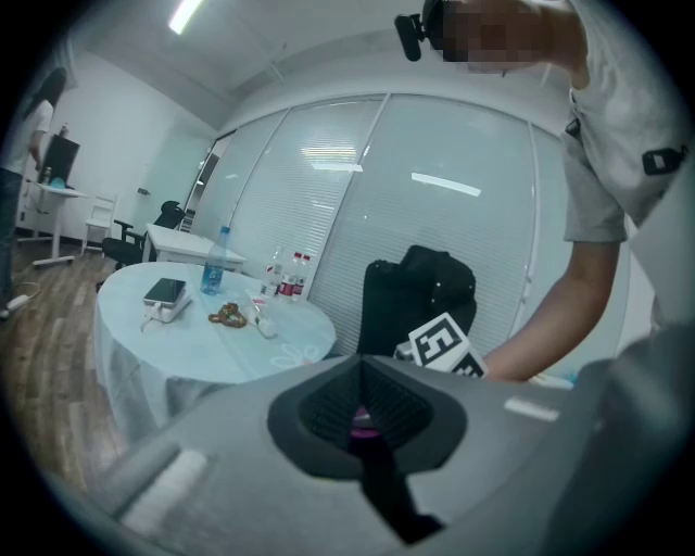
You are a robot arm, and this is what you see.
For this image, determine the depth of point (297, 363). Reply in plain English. The distance between the lens and point (297, 363) is 13.1 inches.
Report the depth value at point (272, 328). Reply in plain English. Point (272, 328) is at a depth of 14.9 inches.
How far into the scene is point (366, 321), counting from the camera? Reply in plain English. The z-distance from the camera to point (366, 321) is 24.4 inches.
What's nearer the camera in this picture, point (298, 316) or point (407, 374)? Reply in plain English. Comparing point (298, 316) with point (407, 374), the nearer to the camera is point (407, 374).
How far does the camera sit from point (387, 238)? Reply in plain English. Along the camera's viewing axis, point (387, 238) is 34.1 inches out.
